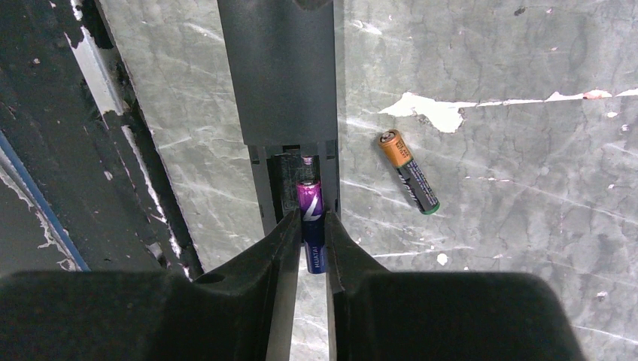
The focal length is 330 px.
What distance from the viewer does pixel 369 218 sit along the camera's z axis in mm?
162

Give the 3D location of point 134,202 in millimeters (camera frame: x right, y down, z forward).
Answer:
(-97, 12, 165)

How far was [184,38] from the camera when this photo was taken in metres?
0.124

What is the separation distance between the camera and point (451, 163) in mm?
144

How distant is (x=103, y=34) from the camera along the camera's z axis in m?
0.126

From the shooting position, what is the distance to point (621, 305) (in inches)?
7.27

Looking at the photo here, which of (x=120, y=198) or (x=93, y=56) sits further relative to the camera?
(x=120, y=198)

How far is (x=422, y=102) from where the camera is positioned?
13.1cm

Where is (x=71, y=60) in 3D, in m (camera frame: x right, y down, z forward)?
(-0.102, -0.047, 0.129)

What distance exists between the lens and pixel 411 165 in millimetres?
137

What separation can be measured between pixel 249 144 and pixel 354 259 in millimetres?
67

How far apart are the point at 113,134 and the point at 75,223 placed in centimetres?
6.5

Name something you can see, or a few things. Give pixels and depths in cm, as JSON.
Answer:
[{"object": "black remote control", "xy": [277, 68], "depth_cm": 11.5}, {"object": "purple-blue battery", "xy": [311, 218], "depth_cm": 14.6}, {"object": "orange-ended battery", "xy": [408, 171], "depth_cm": 13.8}]

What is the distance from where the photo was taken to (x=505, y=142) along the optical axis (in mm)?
138

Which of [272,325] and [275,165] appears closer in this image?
[272,325]

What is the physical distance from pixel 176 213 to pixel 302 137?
87mm

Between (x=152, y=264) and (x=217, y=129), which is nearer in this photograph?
(x=217, y=129)

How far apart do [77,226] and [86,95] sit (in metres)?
0.079
